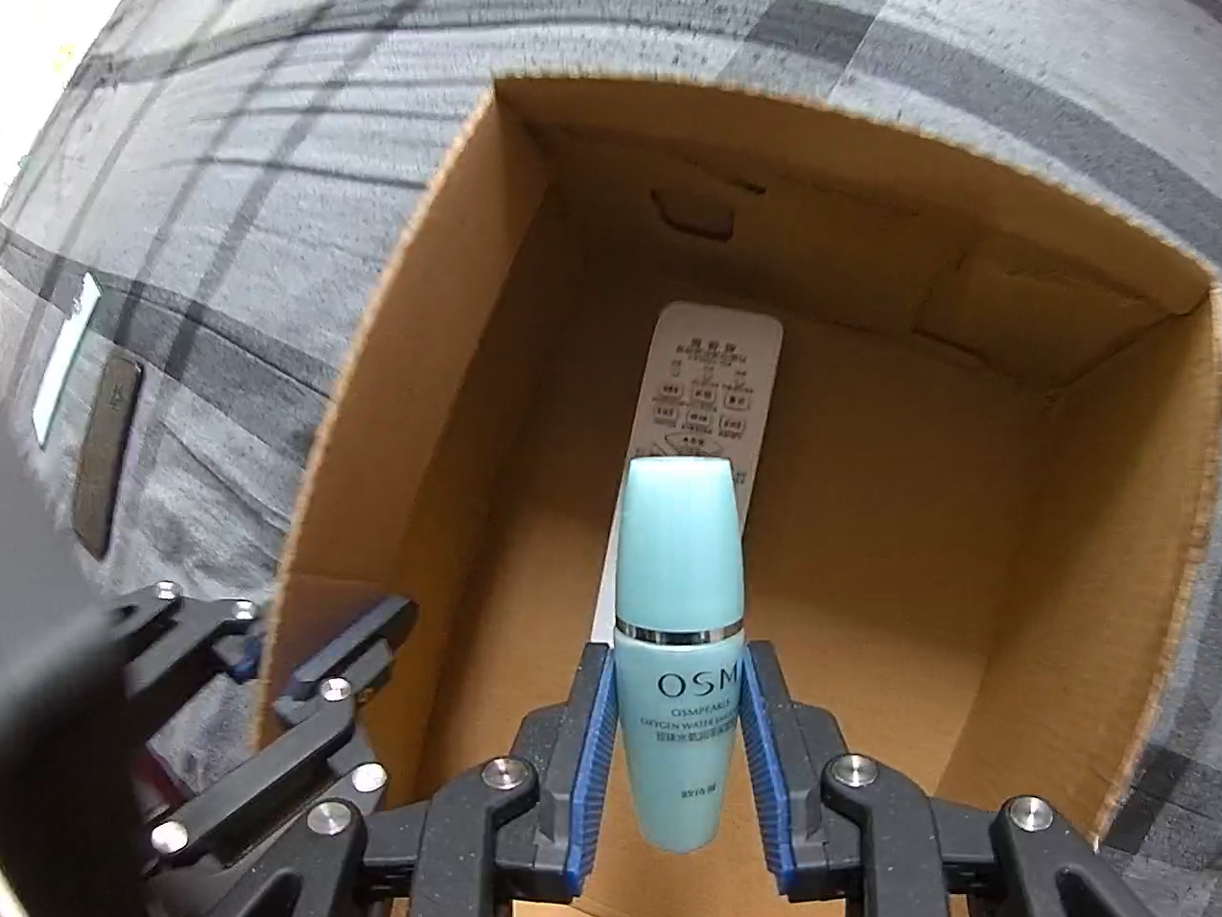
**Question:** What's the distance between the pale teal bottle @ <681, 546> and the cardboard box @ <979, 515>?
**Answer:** The distance from the pale teal bottle @ <681, 546> to the cardboard box @ <979, 515> is 159 mm.

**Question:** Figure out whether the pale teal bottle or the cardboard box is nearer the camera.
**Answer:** Of the pale teal bottle and the cardboard box, the one nearer the lens is the pale teal bottle.

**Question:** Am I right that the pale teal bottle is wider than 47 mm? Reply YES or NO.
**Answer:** NO

